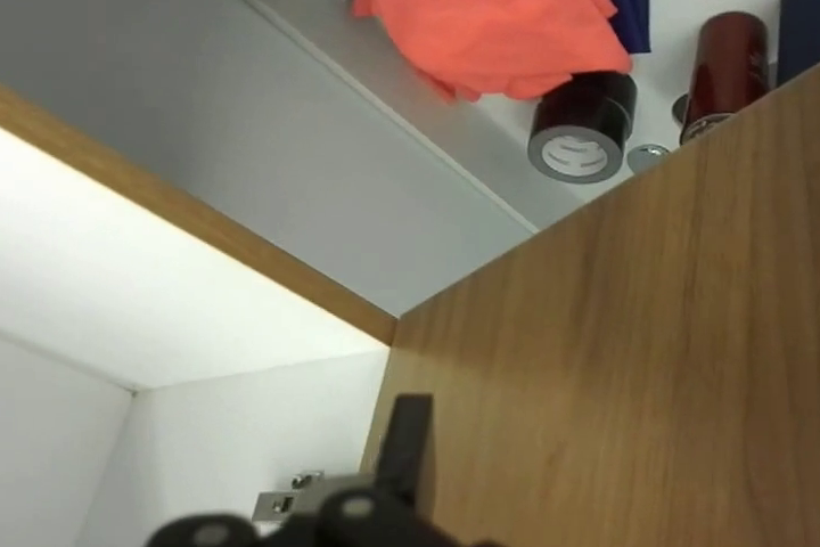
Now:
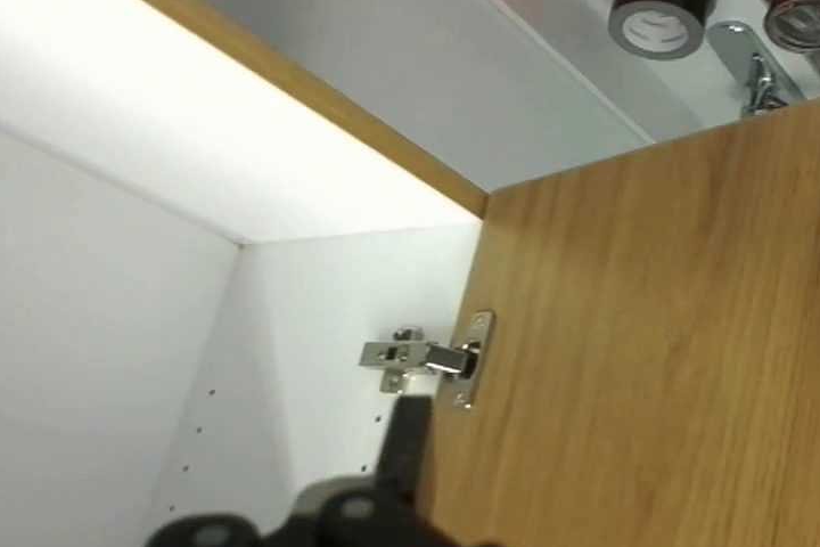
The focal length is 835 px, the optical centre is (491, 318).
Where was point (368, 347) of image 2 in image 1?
[263, 498]
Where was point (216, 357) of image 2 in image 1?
[102, 520]
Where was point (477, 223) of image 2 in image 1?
[384, 351]
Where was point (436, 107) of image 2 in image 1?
[356, 238]
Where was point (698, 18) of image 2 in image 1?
[616, 142]
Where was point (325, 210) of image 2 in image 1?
[217, 346]
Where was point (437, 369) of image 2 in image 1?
hidden
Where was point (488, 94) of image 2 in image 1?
[409, 223]
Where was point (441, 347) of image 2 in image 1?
hidden
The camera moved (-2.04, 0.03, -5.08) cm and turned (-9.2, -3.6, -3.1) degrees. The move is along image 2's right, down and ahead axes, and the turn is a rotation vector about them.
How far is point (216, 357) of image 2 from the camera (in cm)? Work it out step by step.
In image 1: (102, 520)
Lens distortion: small
Corrected for the turn = (102, 520) rotated by (9.2, 3.6, 3.1) degrees = (166, 360)
Parallax in x = 166 − 216 = -50 px
Pixels from centre = 166 − 491 = -325 px
Depth = (focal length × move right − pixels from centre × move ahead) ÷ parallax = (835 × (-2.04) − (-325) × (-5.08)) ÷ (-50) = (-1703.4 − 1651) ÷ (-50) = -3354.4 ÷ (-50) = 67.1 cm
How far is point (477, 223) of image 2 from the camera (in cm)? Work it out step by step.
In image 1: (384, 351)
Lens distortion: small
Corrected for the turn = (384, 351) rotated by (9.2, 3.6, 3.1) degrees = (439, 212)
Parallax in x = 439 − 477 = -38 px
Pixels from centre = 439 − 491 = -52 px
Depth = (focal length × move right − pixels from centre × move ahead) ÷ parallax = (835 × (-2.04) − (-52) × (-5.08)) ÷ (-38) = (-1703.4 − 264.16) ÷ (-38) = -1967.56 ÷ (-38) = 51.8 cm
